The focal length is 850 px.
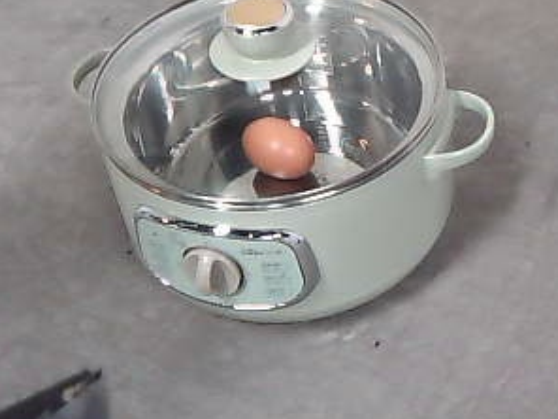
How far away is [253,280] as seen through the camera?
0.546 metres

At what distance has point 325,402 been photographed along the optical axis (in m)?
0.565

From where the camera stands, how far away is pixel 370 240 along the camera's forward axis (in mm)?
545

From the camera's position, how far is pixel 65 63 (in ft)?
2.812

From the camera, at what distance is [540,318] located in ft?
1.908

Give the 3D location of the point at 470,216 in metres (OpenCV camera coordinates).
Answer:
(0.150, 0.005, 0.657)

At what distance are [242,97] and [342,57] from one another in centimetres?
8.3

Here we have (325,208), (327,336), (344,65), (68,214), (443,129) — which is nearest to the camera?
(325,208)

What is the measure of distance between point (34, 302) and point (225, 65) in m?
0.236

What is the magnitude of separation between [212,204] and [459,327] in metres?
0.197

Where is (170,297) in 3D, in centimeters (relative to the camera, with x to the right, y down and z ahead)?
(-7.9, 6.5, 64.7)

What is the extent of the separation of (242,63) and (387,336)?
0.211 metres

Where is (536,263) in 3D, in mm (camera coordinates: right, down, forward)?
(191, 40, 615)

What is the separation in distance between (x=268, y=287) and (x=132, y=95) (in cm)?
17.7

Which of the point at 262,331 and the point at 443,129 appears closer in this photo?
the point at 443,129

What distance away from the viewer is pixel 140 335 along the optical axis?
628 millimetres

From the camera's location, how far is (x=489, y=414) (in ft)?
1.764

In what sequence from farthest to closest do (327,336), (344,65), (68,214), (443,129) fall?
(68,214) → (344,65) → (327,336) → (443,129)

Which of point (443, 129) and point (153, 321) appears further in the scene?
point (153, 321)

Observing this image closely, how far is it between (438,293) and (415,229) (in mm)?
67

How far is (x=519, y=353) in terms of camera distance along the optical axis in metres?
0.565

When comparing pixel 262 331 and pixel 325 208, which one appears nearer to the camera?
pixel 325 208

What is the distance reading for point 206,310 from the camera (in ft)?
2.080
